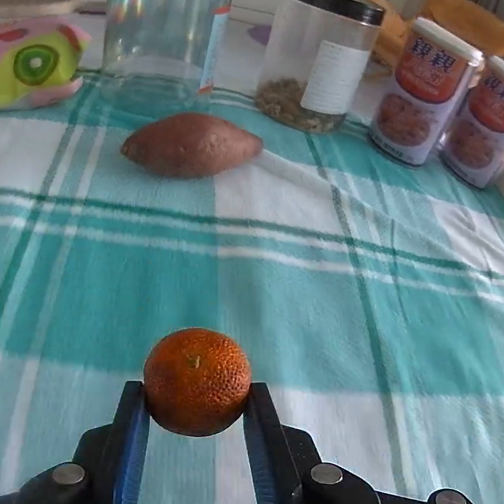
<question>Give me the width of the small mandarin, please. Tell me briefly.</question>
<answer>3cm</answer>
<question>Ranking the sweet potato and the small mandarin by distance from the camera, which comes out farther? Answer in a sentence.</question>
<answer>It would be the sweet potato.</answer>
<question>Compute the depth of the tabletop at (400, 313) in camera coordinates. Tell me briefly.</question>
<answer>About 21cm.</answer>
